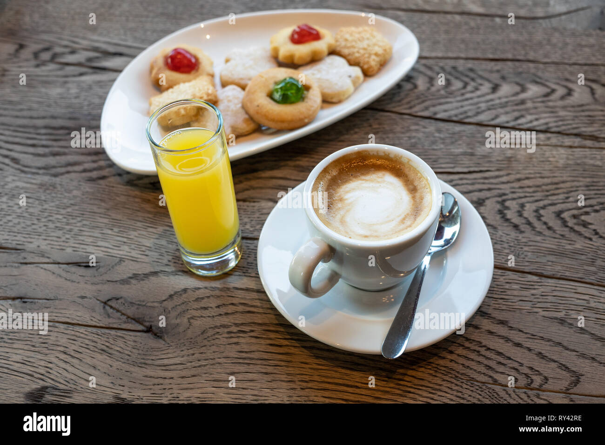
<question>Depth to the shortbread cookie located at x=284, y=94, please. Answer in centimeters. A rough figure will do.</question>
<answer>The camera is 59 cm from the shortbread cookie located at x=284, y=94.</answer>
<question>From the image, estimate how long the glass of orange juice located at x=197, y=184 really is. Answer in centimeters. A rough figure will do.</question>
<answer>That's around 11 cm.</answer>
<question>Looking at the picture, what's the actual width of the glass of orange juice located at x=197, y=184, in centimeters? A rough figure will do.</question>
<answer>I'd say 4 cm.</answer>
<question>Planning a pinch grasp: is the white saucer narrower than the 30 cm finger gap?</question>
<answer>yes</answer>
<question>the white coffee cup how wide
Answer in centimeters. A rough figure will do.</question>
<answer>Just about 8 cm.</answer>
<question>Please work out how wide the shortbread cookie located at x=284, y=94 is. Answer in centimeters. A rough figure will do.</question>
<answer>Looks like 6 cm.</answer>
